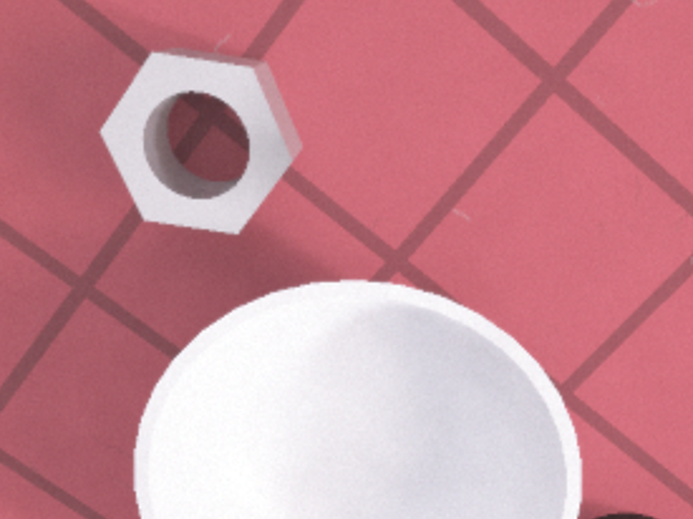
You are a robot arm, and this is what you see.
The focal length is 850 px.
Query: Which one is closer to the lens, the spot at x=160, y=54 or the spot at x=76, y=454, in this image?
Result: spot at x=160, y=54
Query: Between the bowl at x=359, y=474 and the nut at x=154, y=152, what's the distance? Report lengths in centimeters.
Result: 8.7
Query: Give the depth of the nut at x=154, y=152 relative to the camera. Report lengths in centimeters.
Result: 17.3
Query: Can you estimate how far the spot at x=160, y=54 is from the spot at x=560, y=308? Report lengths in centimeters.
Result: 9.9
